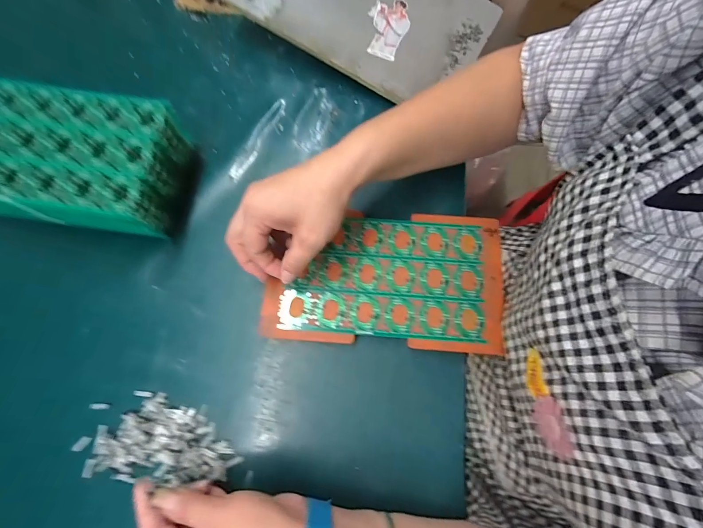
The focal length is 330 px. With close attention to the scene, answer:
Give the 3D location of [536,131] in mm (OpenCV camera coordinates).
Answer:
(176, -126, 312)

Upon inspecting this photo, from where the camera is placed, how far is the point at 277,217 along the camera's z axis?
254 millimetres

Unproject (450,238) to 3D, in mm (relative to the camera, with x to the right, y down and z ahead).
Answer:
(104, -26, 344)

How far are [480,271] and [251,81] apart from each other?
1.204ft

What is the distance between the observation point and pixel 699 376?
136 mm

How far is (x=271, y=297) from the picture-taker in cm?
32.6

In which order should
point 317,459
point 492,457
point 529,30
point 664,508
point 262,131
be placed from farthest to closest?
point 529,30 → point 262,131 → point 492,457 → point 317,459 → point 664,508

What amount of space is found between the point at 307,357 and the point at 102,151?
0.272 metres

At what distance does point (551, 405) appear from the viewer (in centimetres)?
22.9

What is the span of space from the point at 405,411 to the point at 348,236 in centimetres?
18.2

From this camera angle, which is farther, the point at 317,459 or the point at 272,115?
the point at 272,115

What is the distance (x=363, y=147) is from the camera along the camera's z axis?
0.256 meters

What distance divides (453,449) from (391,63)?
42.8cm

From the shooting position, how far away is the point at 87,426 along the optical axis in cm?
31.1

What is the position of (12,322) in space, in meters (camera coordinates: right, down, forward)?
(-0.373, 0.064, 0.360)

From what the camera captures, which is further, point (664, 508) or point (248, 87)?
point (248, 87)

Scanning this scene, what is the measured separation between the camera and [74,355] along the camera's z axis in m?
0.333

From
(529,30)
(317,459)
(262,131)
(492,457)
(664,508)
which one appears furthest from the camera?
(529,30)

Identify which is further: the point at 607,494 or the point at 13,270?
the point at 13,270

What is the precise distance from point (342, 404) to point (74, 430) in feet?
0.841

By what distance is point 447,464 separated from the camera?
0.976 ft

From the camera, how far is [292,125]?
15.71 inches

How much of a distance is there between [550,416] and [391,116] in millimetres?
257
